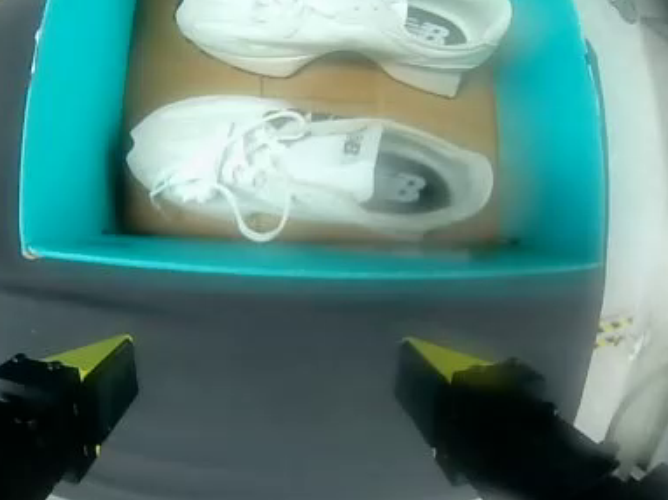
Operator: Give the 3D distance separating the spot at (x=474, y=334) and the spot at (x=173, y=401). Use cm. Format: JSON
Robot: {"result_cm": 33.6}
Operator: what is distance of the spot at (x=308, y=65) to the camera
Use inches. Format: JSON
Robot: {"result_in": 12.7}
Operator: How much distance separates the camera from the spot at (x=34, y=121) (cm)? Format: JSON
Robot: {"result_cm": 15.7}
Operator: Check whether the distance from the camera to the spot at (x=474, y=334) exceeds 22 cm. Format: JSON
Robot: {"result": true}
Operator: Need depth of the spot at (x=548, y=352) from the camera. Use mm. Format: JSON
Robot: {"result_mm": 422}
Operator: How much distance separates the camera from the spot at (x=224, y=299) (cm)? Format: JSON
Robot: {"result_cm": 34.3}
